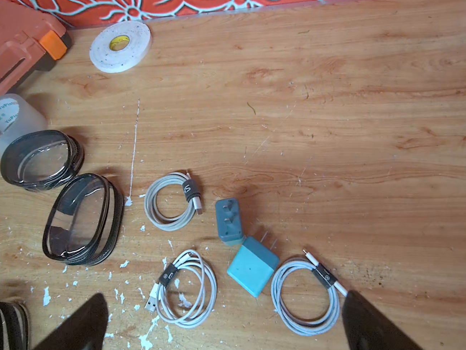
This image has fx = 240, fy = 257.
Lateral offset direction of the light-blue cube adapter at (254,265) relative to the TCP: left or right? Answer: right
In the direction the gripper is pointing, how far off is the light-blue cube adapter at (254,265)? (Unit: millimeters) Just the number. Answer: 123
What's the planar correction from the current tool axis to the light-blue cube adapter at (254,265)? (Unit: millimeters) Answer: right: 28; down: 112
